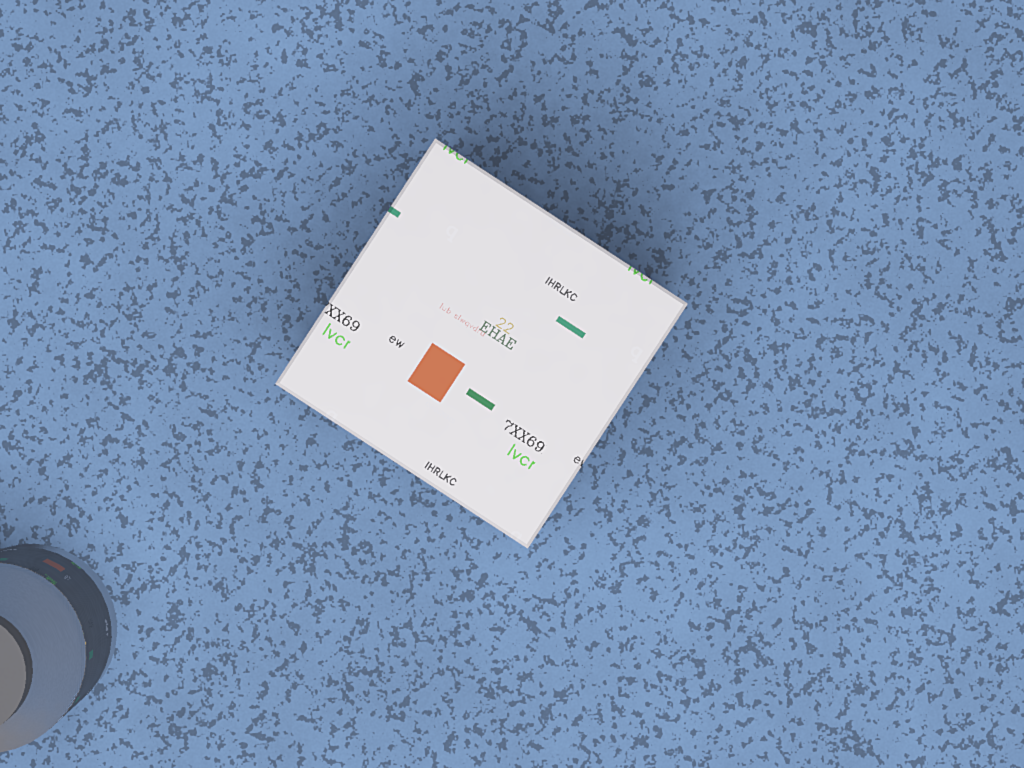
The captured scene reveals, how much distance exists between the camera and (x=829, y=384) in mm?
1019

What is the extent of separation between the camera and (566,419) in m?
0.897

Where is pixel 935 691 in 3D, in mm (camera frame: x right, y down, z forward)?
(116, 84, 1021)

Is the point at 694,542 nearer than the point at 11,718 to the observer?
No

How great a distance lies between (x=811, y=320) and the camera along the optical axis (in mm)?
1019

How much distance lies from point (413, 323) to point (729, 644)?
17.2 centimetres

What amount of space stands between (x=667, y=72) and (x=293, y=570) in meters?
0.171

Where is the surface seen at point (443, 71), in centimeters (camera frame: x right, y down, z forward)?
(-1.9, -8.5, 101.7)

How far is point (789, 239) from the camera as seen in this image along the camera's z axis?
1018 mm

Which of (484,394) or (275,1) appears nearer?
(484,394)

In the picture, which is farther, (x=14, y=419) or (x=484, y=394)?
(x=14, y=419)

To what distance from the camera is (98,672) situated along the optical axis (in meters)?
0.987

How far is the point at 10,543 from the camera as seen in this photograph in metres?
1.020

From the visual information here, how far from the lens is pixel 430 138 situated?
101.8cm

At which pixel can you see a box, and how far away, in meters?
(481, 343), 0.897 meters

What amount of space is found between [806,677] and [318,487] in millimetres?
144

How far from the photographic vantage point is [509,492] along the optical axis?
2.944ft

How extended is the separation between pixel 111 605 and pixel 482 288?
0.178 m
